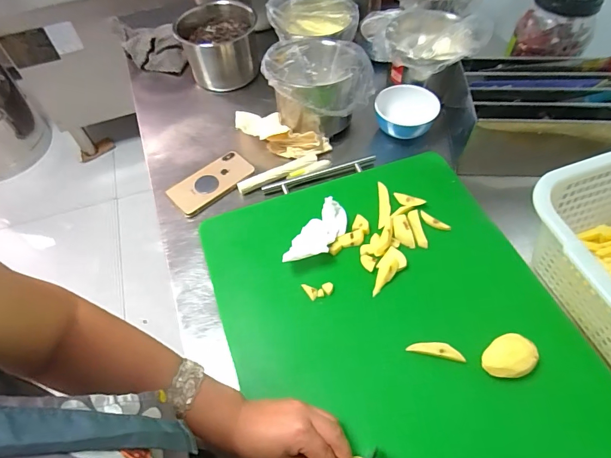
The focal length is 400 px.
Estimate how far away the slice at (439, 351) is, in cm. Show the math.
Opposite edges: (405, 348), (466, 360)
Actual span across the line of sight ≈ 7.4 cm
Apparent span = sqrt((466 - 405)^2 + (360 - 348)^2) = 62 px
Depth = focal length * actual span / apparent span = 400 * 7.4 / 62 = 47.7 cm
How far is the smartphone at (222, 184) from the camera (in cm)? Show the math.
Opposite edges: (175, 205), (245, 159)
Actual span across the line of sight ≈ 14.2 cm
Apparent span = sqrt((245 - 175)^2 + (205 - 159)^2) = 84 px
Depth = focal length * actual span / apparent span = 400 * 14.2 / 84 = 67.6 cm
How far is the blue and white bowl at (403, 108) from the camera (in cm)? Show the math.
Opposite edges: (374, 109), (440, 109)
Actual span across the line of sight ≈ 11.8 cm
Apparent span = 440 - 374 = 66 px
Depth = focal length * actual span / apparent span = 400 * 11.8 / 66 = 71.5 cm
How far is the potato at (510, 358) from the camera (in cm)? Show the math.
Opposite edges: (481, 356), (539, 356)
Actual span across the line of sight ≈ 6.8 cm
Apparent span = 539 - 481 = 58 px
Depth = focal length * actual span / apparent span = 400 * 6.8 / 58 = 46.9 cm
